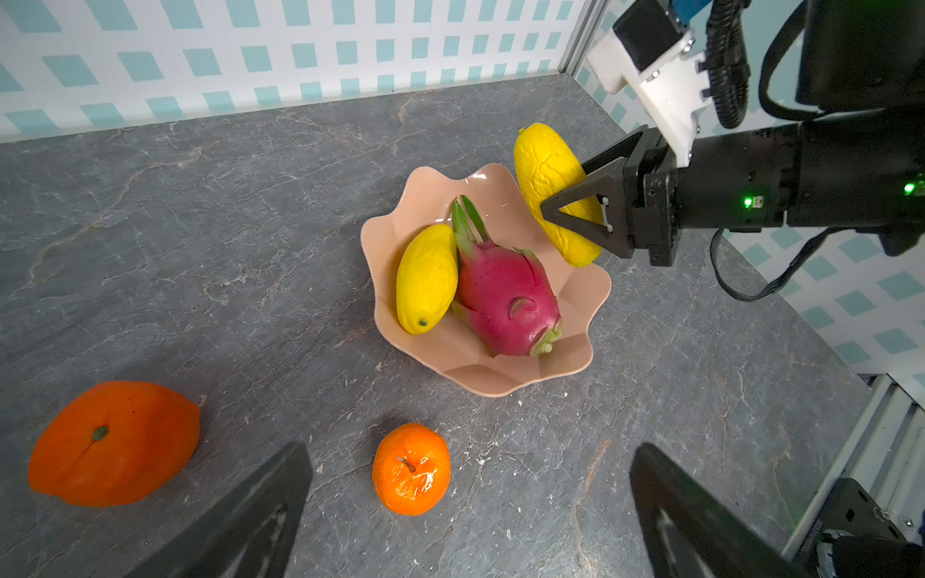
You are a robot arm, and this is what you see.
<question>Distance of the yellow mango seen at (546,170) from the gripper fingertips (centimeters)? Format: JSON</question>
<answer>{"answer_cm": 23.0}</answer>
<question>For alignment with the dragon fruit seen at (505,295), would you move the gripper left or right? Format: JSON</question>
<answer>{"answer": "right"}</answer>
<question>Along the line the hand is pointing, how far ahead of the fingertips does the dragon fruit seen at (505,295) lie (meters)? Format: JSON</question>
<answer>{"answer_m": 0.180}</answer>
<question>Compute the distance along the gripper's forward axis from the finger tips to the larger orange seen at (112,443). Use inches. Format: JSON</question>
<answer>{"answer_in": 2.9}</answer>
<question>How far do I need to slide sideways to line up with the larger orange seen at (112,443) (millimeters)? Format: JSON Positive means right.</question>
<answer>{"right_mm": -210}</answer>
